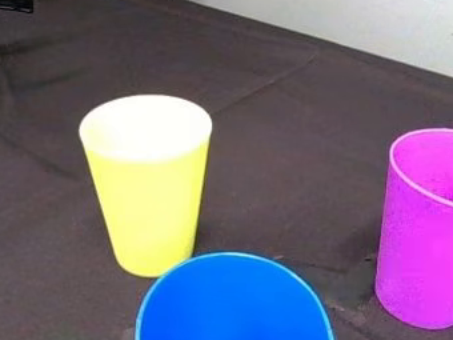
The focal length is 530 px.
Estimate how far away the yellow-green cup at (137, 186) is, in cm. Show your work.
Actual size ≈ 5.4 cm
Edges: (99, 198), (204, 168)
Size in pixels = sqrt((204 - 99)^2 + (198 - 168)^2) = 109 px
Distance from the camera = focal length * actual size / size in pixels = 530 * 5.4 / 109 = 26.3 cm
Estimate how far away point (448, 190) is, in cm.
26.2
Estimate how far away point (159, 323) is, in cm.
17.3
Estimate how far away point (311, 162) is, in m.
0.376
